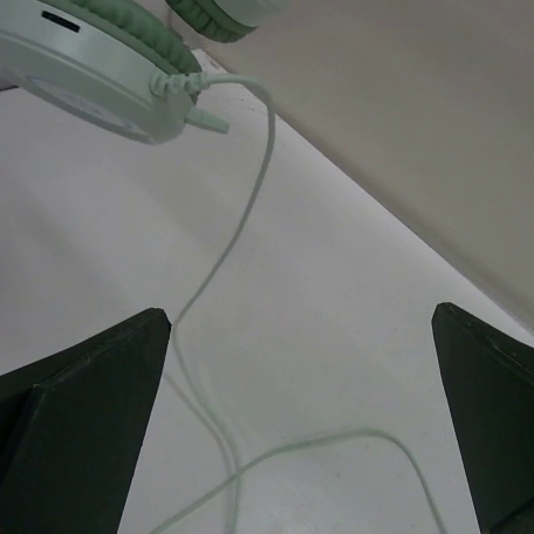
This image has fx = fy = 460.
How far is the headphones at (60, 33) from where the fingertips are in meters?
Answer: 0.16m.
